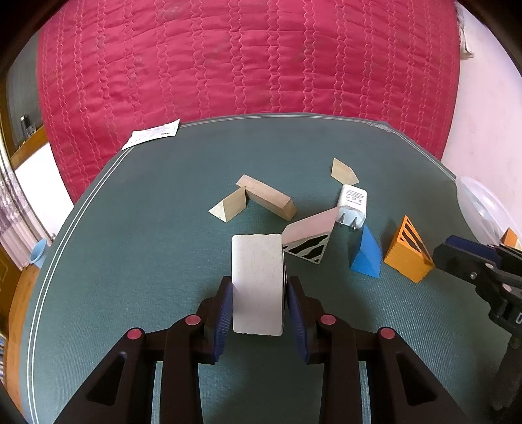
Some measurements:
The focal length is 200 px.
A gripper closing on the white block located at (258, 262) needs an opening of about 2.9 centimeters.
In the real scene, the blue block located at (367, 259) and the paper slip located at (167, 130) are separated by 49.3 centimeters, point to point.
